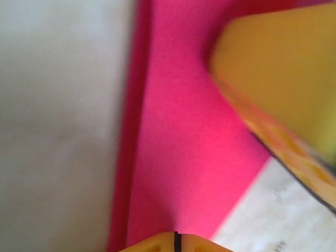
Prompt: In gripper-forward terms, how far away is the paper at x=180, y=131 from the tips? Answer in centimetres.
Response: 1.0

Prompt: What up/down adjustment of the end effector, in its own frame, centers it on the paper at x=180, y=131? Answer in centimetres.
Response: up by 3.7

